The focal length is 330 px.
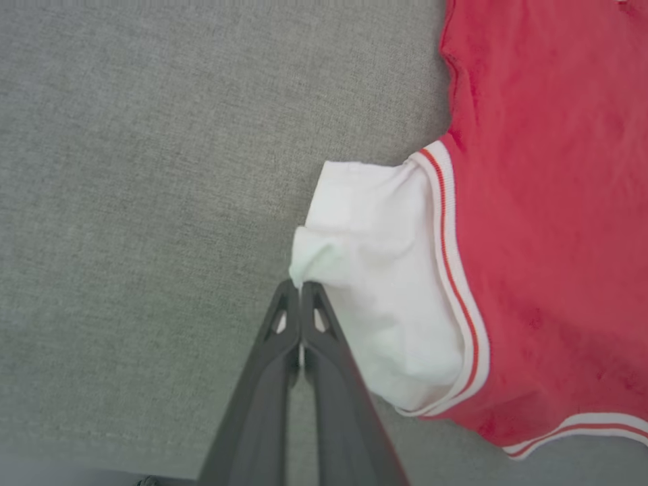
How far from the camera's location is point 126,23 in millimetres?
152

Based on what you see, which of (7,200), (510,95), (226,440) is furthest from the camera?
(510,95)

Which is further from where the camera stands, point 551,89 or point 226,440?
point 551,89

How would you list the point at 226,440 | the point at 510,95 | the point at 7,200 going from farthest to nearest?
the point at 510,95, the point at 7,200, the point at 226,440

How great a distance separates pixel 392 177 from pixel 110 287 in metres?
0.136

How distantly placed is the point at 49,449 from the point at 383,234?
0.166m

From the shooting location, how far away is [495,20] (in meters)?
0.202

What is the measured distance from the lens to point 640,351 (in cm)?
20.5

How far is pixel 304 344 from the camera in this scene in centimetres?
7.5

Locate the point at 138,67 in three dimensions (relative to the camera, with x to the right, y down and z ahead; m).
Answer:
(-0.089, -0.085, 0.149)

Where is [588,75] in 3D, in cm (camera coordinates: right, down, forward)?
(18.3, -11.6, 22.7)

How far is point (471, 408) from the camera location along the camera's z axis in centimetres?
16.3

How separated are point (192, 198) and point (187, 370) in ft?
0.253

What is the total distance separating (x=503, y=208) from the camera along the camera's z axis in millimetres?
186

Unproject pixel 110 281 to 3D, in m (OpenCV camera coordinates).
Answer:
(-0.092, 0.017, 0.136)

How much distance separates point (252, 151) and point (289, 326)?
0.348ft

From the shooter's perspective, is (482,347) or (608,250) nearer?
(482,347)

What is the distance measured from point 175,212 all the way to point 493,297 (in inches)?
6.31

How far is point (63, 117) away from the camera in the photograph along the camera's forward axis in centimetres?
13.7

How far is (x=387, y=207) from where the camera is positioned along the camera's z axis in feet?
0.509

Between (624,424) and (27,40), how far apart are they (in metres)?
0.398

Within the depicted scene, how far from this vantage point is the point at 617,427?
0.209m

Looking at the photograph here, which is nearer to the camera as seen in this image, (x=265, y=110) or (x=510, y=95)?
(x=265, y=110)
